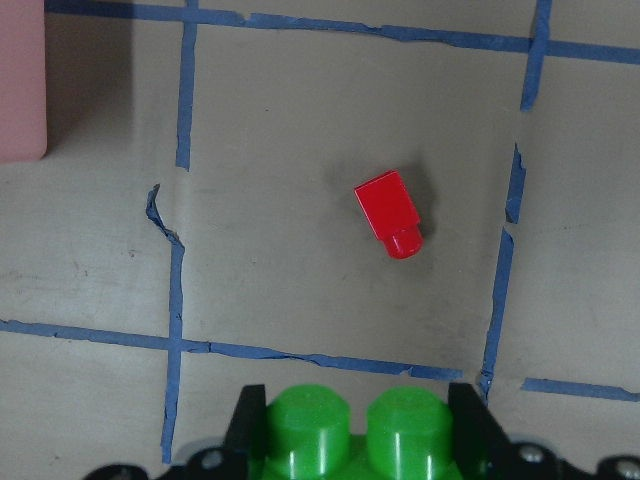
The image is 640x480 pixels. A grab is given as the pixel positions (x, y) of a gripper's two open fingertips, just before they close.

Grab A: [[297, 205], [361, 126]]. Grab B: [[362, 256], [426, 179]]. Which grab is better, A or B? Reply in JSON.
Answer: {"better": "B", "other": "misses"}

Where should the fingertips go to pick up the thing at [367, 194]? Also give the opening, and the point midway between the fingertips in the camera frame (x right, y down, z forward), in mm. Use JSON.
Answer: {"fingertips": [[356, 232], [425, 199]], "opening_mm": 53, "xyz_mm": [48, -17, 326]}

